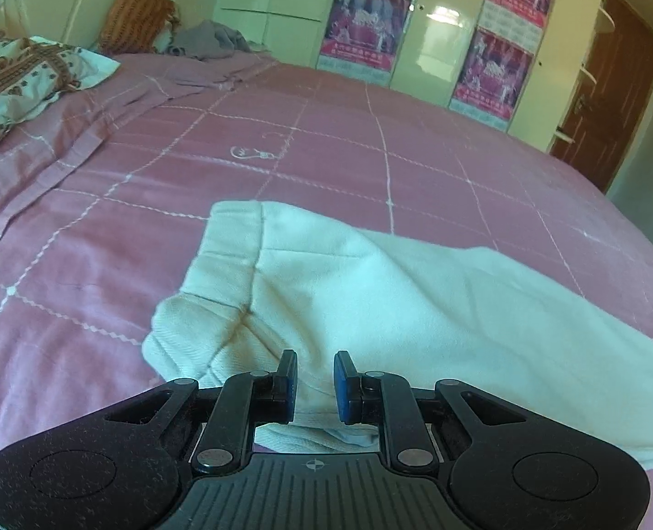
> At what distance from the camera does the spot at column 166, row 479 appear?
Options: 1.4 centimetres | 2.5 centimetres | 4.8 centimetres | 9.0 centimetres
4.8 centimetres
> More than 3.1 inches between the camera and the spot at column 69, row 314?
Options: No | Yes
Yes
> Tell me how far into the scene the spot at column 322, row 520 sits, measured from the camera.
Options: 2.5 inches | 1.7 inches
1.7 inches
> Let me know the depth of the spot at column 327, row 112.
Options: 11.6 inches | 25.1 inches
25.1 inches
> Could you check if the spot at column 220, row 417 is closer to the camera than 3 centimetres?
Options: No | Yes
No
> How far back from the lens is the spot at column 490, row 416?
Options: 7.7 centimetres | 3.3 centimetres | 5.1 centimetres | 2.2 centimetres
7.7 centimetres
